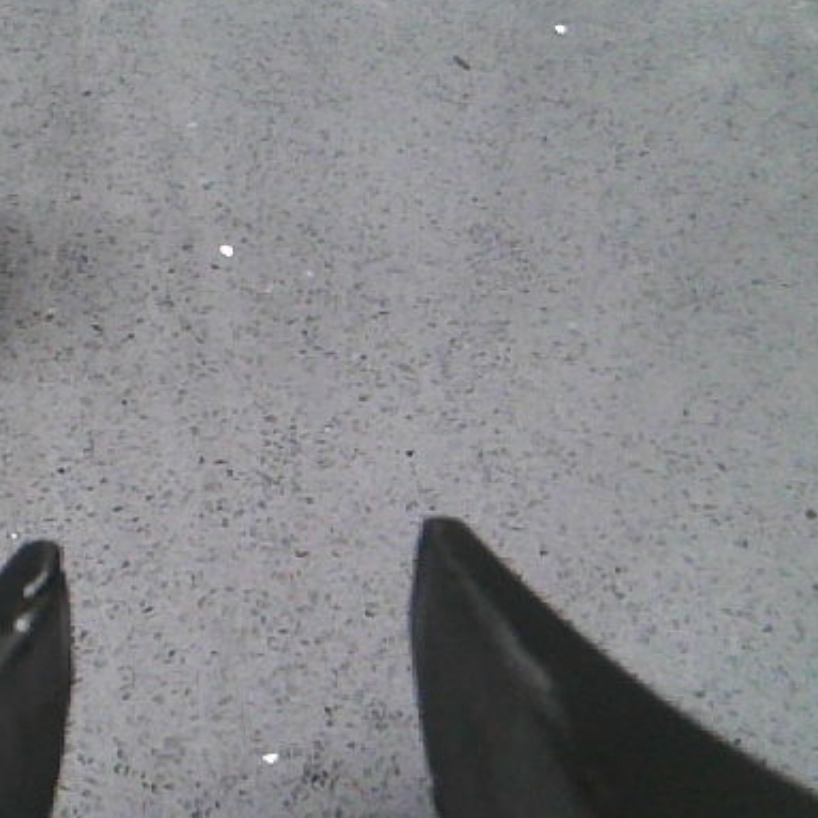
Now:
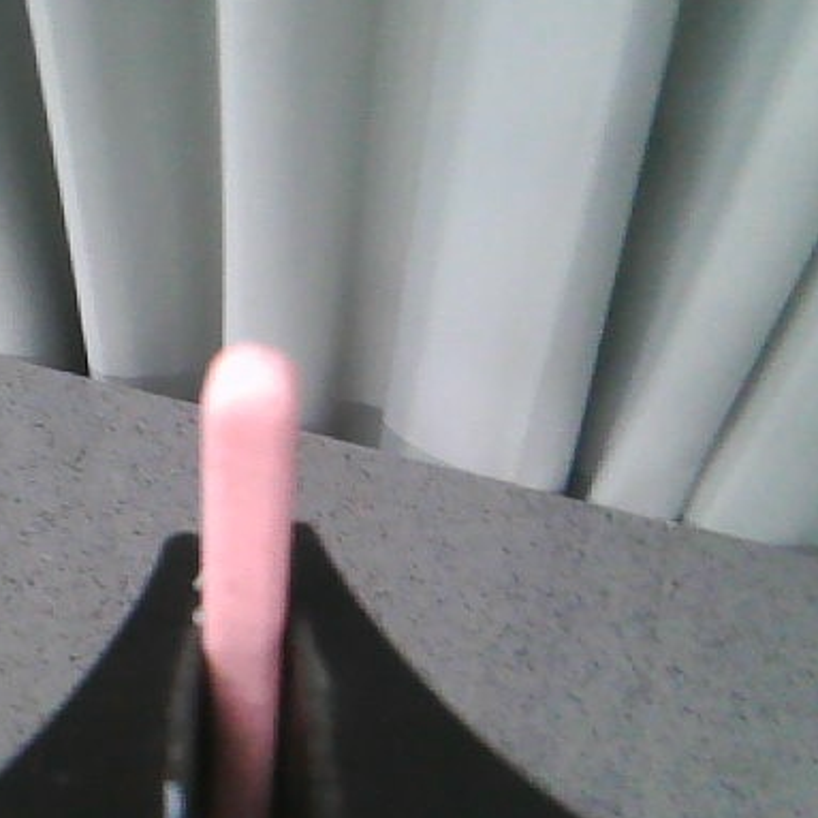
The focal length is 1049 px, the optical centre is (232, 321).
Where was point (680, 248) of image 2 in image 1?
out of view
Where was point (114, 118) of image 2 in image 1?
out of view
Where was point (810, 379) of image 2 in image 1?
out of view
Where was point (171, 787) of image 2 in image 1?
on the gripper
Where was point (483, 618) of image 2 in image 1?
out of view
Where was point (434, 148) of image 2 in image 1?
out of view
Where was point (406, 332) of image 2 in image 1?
out of view
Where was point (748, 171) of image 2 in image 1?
out of view
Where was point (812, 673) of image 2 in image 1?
out of view
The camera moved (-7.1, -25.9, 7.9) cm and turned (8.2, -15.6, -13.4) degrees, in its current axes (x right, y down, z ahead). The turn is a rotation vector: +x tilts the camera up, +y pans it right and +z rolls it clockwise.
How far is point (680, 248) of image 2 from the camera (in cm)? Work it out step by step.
In image 1: out of view, so can't triangulate
Depth ≈ 44.7 cm
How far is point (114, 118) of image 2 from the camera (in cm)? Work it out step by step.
In image 1: out of view, so can't triangulate
Depth ≈ 50.1 cm
